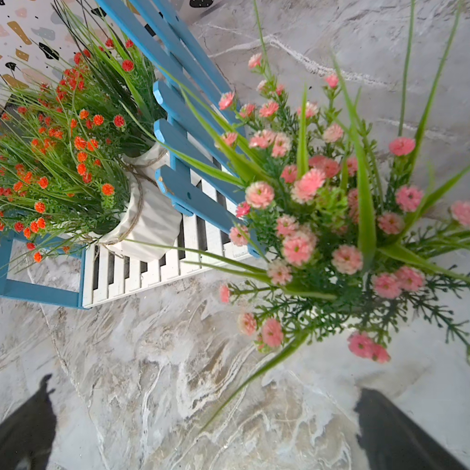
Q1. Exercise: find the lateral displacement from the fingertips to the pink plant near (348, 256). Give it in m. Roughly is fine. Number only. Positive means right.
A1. +0.05

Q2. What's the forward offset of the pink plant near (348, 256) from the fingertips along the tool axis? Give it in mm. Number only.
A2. 43

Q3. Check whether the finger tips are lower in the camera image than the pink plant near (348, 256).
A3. yes

